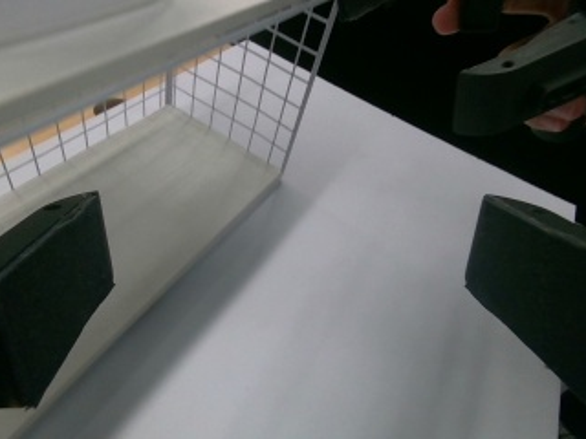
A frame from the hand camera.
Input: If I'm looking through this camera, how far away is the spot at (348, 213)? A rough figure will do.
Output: Around 0.41 metres.
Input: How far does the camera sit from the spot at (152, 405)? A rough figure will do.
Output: 0.25 metres, roughly.
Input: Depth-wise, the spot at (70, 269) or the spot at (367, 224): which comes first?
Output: The spot at (70, 269).
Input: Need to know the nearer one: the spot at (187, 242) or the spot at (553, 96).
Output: The nearer one is the spot at (553, 96).
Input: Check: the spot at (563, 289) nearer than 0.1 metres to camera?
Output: Yes.
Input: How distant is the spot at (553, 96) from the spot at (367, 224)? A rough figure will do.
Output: I'd say 0.30 metres.
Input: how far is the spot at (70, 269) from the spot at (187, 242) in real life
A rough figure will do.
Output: Estimated: 0.25 metres.
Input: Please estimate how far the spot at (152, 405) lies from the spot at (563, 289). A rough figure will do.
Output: Somewhere around 0.25 metres.
